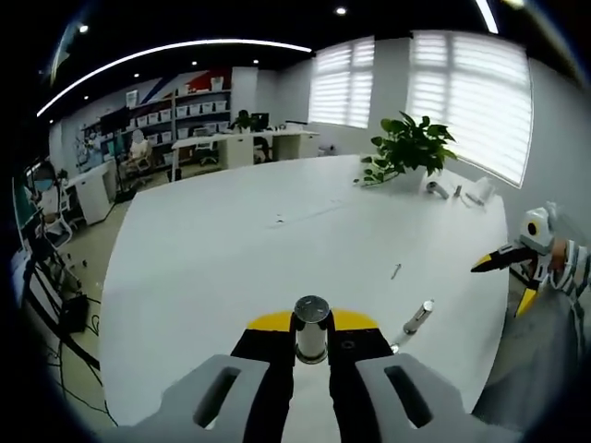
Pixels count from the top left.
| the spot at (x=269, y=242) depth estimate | 42.5 centimetres. |
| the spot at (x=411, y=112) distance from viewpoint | 202.8 centimetres. |
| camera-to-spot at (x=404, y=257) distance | 40.3 centimetres. |
